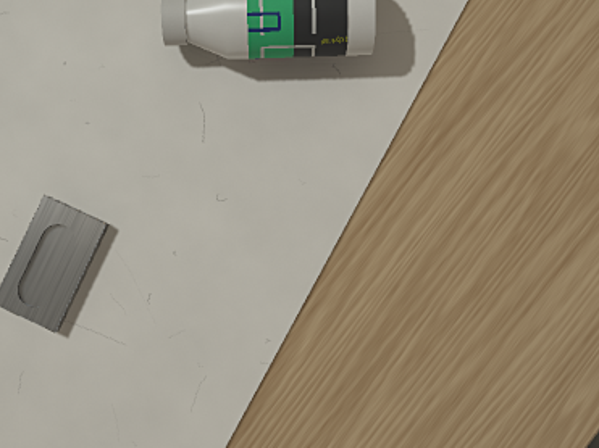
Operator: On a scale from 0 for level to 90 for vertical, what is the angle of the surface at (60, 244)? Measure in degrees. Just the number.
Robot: 0
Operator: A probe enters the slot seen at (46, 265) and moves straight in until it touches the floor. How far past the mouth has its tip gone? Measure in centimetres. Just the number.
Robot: 0.4
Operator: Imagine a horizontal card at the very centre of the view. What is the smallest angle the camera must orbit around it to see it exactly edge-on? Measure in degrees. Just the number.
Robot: 88
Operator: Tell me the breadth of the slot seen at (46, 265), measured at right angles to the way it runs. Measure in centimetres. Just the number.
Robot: 2.0
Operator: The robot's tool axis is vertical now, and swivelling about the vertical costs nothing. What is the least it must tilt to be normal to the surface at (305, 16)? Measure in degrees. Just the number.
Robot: 16
